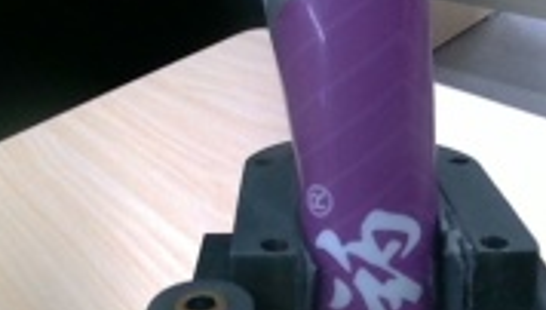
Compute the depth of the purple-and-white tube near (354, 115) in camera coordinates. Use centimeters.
Somewhere near 7.8 cm.
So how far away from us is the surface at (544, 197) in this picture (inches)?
14.3 in.
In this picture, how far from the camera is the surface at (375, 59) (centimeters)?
7.7 cm.
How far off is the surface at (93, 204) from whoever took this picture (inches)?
16.8 in from the camera.
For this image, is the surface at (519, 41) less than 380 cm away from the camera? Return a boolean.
true
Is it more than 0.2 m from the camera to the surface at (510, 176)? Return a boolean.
true
